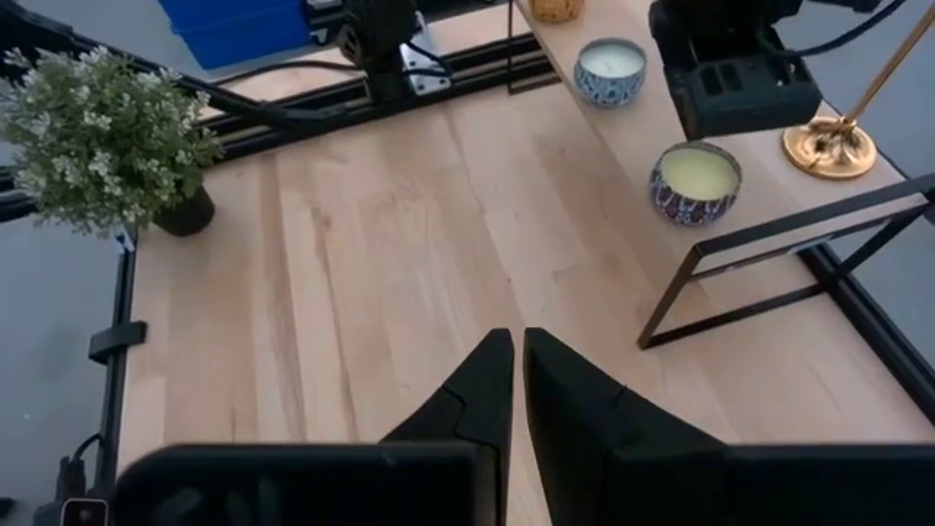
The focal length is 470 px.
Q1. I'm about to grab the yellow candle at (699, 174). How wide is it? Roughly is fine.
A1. 2 inches

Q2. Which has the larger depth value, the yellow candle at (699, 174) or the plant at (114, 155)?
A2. the plant

